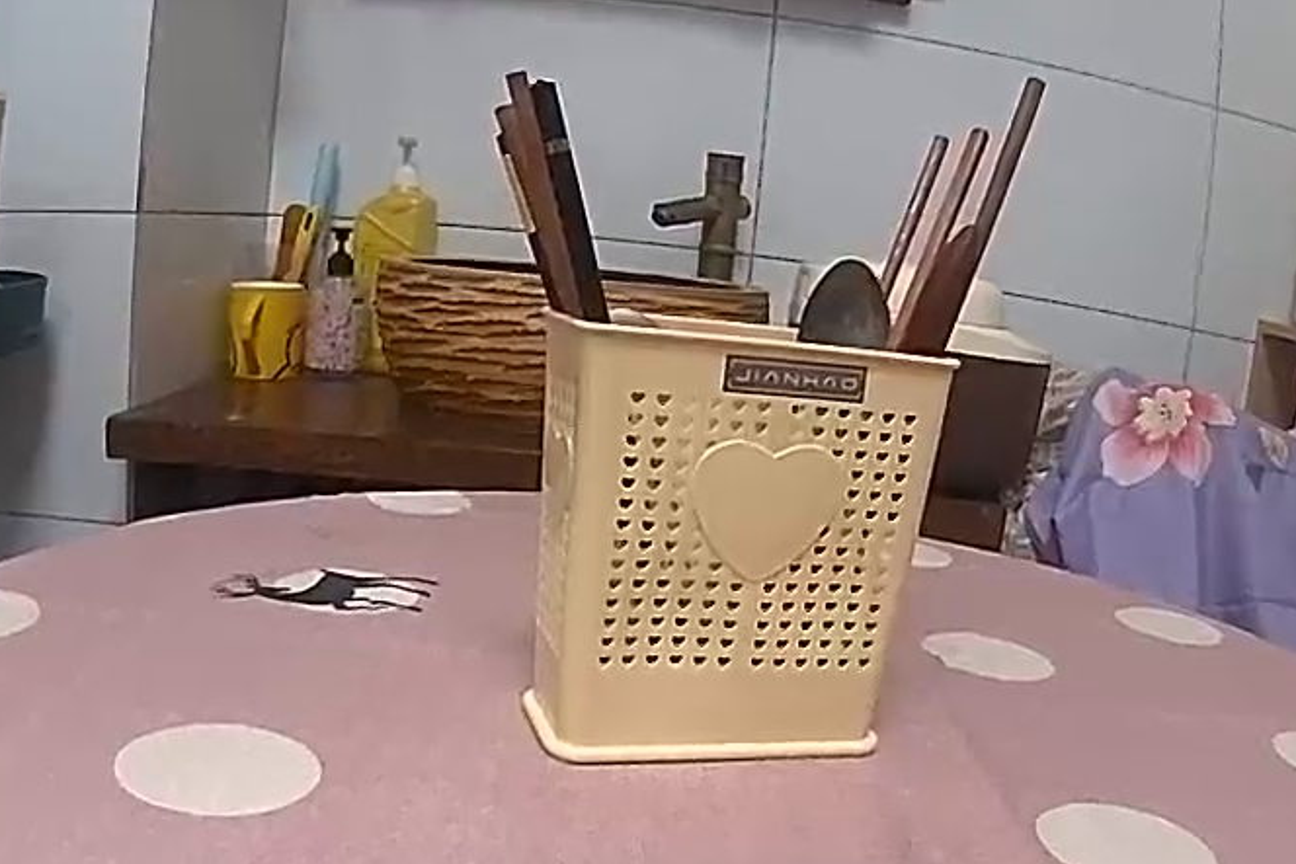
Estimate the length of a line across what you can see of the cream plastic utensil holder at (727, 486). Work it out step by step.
Real size ≈ 13.6 cm
Opposite edges: (542, 536), (910, 558)
Size in pixels = √((910 − 542)² + (558 − 536)²) = 369 px
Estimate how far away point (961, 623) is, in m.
0.62
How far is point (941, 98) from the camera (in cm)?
130.4
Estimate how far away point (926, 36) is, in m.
1.28
